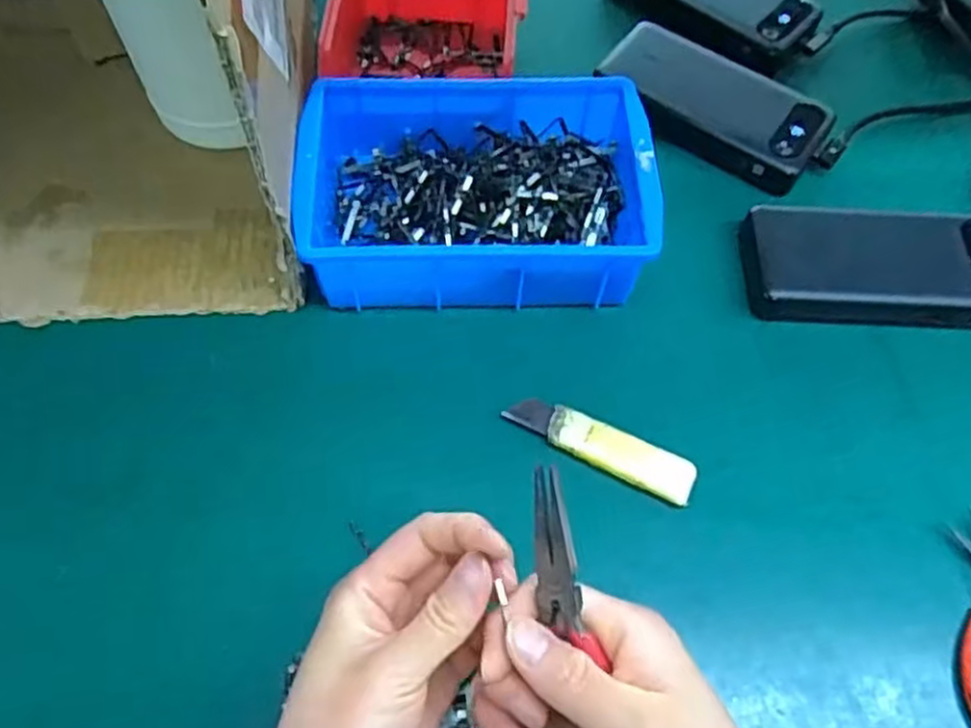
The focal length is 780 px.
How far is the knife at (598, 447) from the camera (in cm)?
42.2
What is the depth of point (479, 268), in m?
0.44
